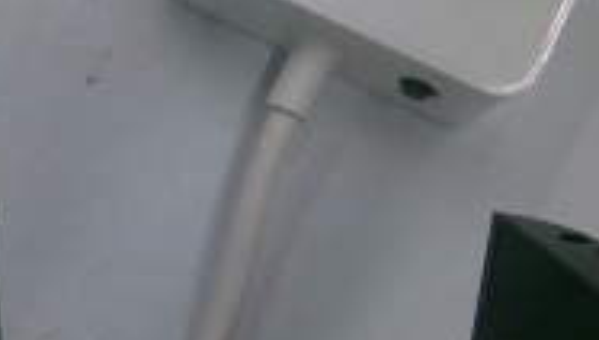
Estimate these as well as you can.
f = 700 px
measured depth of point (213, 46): 17.4 centimetres
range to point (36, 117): 16.6 centimetres
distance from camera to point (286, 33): 16.4 centimetres
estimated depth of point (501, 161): 18.0 centimetres
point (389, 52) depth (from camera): 15.1 centimetres
